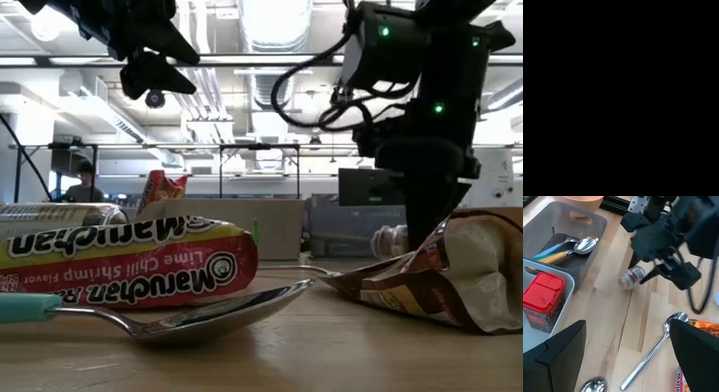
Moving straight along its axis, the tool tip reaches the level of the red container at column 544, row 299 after 13.9 cm.
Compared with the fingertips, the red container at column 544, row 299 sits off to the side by 10.9 cm left.
